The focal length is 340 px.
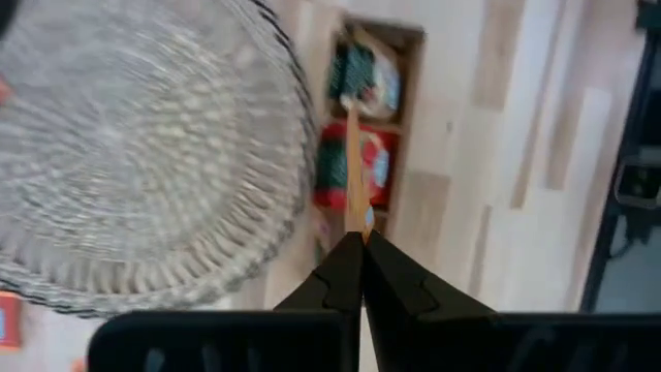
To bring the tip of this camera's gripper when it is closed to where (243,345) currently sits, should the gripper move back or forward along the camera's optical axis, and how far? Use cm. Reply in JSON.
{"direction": "back", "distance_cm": 7.5}

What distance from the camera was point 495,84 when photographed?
347mm

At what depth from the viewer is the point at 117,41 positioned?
306mm

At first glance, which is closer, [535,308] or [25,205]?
[25,205]

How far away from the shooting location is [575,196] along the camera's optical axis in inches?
14.61

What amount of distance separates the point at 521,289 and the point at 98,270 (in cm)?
45.6

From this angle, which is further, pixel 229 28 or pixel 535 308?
pixel 535 308

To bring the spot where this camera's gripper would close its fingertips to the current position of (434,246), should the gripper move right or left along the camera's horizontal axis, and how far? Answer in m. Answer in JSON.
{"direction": "right", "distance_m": 0.101}

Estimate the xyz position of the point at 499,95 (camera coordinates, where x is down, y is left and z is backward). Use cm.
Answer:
(-9.8, -17.5, -34.9)

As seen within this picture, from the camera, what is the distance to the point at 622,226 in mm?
374

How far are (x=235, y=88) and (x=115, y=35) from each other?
117 millimetres

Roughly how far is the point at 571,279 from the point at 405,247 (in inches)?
8.04

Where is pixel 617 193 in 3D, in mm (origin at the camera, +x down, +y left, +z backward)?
(5, -316, -368)

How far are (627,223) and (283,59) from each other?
414 mm

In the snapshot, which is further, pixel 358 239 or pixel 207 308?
pixel 207 308

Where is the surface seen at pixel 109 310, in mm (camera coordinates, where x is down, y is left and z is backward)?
(124, 228, -340)

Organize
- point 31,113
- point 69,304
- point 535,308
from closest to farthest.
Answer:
point 31,113 → point 69,304 → point 535,308

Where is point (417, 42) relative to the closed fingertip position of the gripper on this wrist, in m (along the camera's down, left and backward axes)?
(-0.144, -0.063, -0.175)

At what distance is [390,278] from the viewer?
7.2cm

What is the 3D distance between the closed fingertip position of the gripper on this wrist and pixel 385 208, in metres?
0.206

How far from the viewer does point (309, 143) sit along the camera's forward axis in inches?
13.20

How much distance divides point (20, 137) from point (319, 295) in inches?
15.21

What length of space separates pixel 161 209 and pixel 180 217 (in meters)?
0.019

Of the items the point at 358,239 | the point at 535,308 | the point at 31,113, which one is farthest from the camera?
the point at 535,308

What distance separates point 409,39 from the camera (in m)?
0.283

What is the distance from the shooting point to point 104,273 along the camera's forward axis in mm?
335

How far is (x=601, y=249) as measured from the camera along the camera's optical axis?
1.250ft
